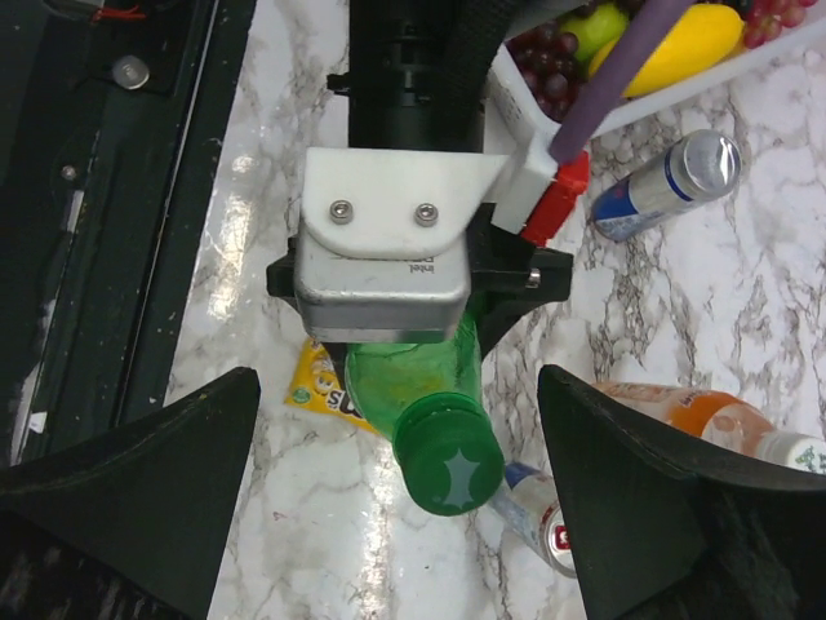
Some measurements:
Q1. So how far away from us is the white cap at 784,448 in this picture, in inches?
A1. About 10.0 inches.

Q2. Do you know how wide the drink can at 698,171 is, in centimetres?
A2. About 4.9 centimetres.

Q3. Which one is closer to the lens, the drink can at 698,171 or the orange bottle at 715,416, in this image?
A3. The orange bottle.

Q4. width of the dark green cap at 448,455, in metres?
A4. About 0.028 metres.

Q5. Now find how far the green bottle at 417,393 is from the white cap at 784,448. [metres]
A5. About 0.207 metres.

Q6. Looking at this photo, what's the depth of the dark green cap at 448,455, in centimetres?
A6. About 14.2 centimetres.

